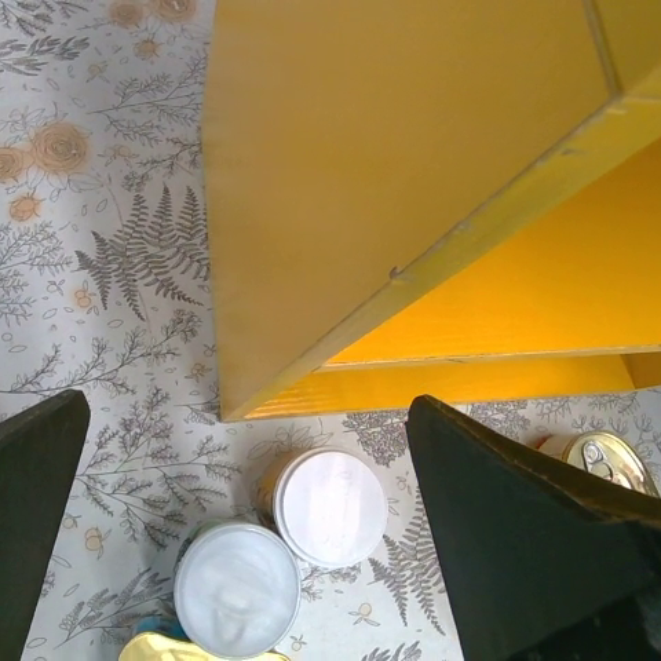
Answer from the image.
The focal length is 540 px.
Q: Estimate the straight-line distance from the gripper tips to the grey-lidded can at (598, 453). In cm, please.
A: Looks like 33.7 centimetres.
